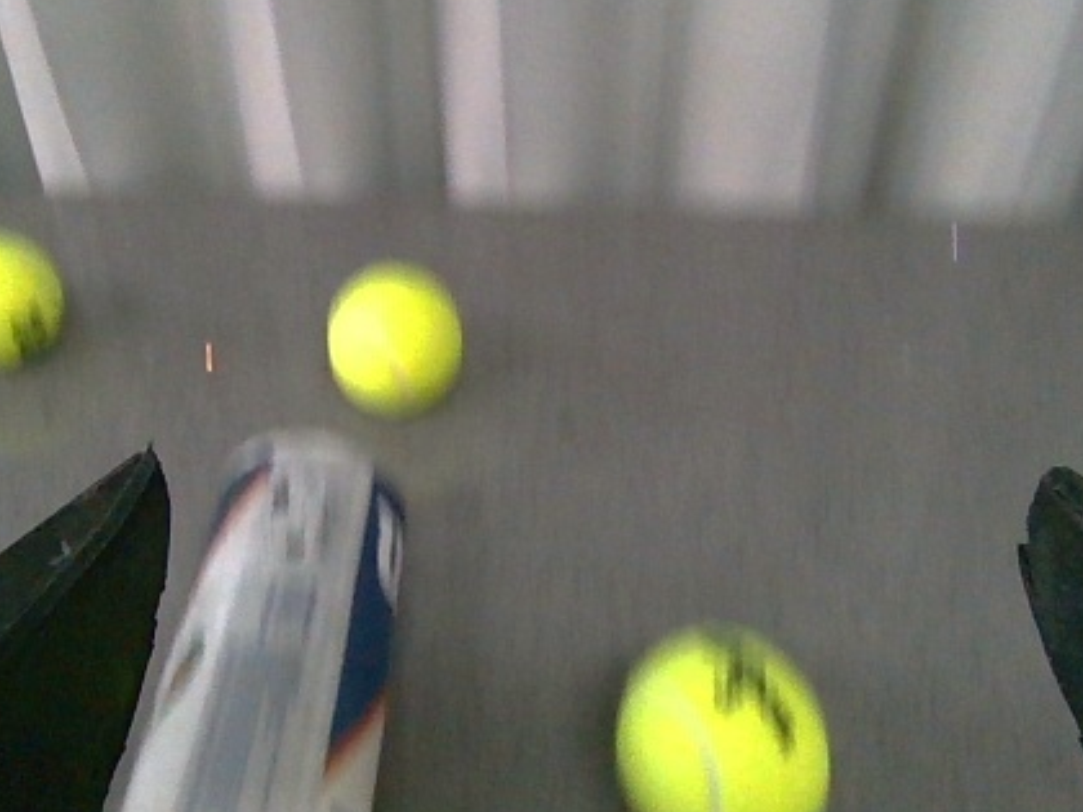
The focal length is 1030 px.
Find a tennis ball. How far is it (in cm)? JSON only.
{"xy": [720, 735], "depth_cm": 31.0}
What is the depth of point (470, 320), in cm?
60.1
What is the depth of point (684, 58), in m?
0.68
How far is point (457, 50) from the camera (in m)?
0.67
